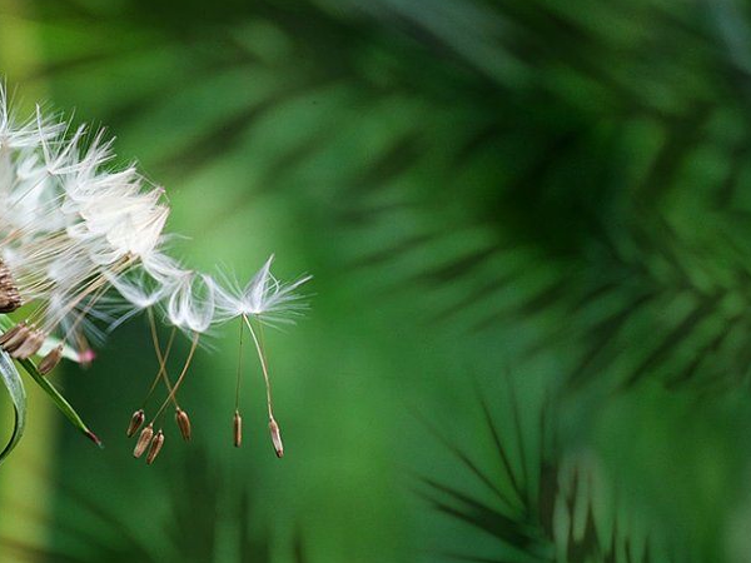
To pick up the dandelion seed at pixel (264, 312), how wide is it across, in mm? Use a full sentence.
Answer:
The dandelion seed at pixel (264, 312) is roughly 6 millimeters across.
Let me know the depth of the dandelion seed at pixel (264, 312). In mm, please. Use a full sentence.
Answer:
The dandelion seed at pixel (264, 312) sits 132 millimeters from the camera.
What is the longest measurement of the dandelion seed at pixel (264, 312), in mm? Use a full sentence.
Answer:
Judging from the image, the dandelion seed at pixel (264, 312) is about 15 millimeters long.
